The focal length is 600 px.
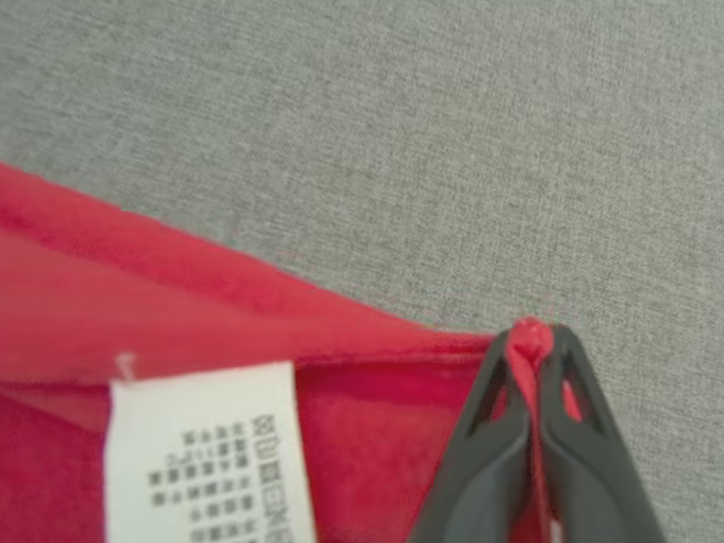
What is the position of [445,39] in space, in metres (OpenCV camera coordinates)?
(0.026, -0.073, 0.191)

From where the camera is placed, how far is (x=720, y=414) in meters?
0.148

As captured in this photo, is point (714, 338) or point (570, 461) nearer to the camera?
point (570, 461)

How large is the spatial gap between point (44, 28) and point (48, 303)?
0.092m

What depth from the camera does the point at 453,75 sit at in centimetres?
18.6

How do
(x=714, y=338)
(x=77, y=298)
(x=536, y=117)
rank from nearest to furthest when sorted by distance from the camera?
(x=77, y=298)
(x=714, y=338)
(x=536, y=117)

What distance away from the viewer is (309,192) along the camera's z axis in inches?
6.47

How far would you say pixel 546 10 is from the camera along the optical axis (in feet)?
0.666

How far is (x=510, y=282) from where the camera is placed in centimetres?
15.9

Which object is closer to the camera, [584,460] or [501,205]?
[584,460]

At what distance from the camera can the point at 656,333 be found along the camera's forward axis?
0.156m

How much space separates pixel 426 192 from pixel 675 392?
0.088 m

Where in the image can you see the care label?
(206, 488)

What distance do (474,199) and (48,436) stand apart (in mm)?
111

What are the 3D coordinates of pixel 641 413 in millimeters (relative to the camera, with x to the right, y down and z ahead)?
(73, 37, 147)

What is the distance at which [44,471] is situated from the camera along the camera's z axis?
13.0 centimetres

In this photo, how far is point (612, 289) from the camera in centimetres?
16.0

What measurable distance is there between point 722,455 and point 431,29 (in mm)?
153
